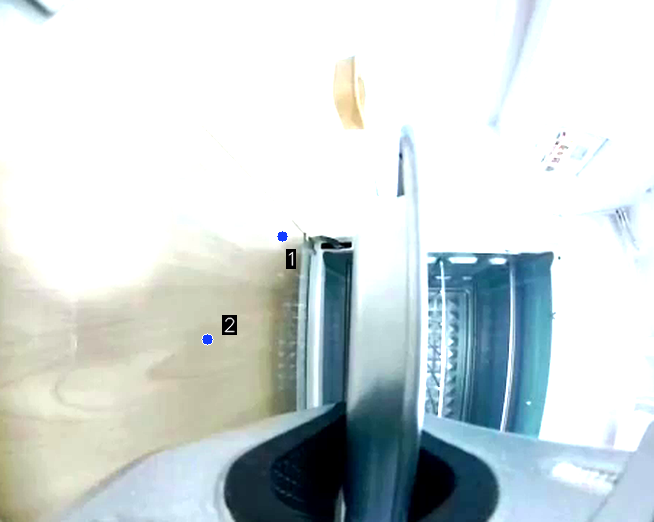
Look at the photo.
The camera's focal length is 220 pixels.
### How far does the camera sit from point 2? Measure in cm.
11.7 cm

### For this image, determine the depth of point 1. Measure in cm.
20.8 cm

